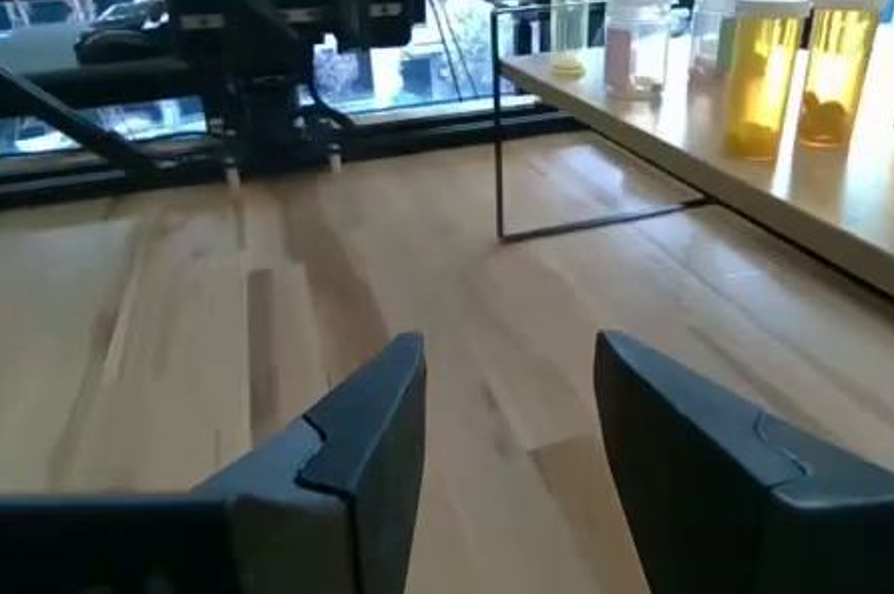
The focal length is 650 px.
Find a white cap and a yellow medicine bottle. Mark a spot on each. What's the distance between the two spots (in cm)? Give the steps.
White cap: at (760, 5), depth ≈ 23.5 cm
Yellow medicine bottle: at (844, 5), depth ≈ 24.8 cm
Offset across the image ≈ 3.9 cm
Depth offset = 24.8 - 23.5 = 1.3 cm
Straight-line distance = sqrt(offset across the image^2 + depth offset^2) = sqrt(3.9^2 + 1.3^2) = 4.1 cm
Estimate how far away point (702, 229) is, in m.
0.541
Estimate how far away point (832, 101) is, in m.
0.266
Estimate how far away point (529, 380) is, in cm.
37.5
